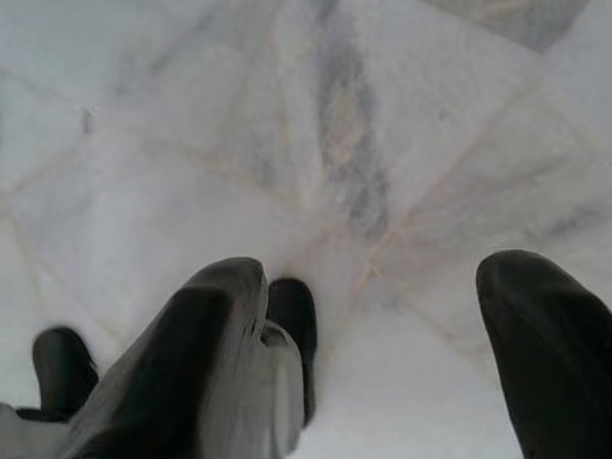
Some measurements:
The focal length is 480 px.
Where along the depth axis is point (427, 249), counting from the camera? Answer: 616 millimeters.
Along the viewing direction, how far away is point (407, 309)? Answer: 618 millimeters or so.
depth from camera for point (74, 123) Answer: Roughly 665 millimeters.
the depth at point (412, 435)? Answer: 621 millimeters from the camera.
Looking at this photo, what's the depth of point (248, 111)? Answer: Approximately 642 millimeters.
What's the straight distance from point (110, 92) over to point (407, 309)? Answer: ~488 millimeters
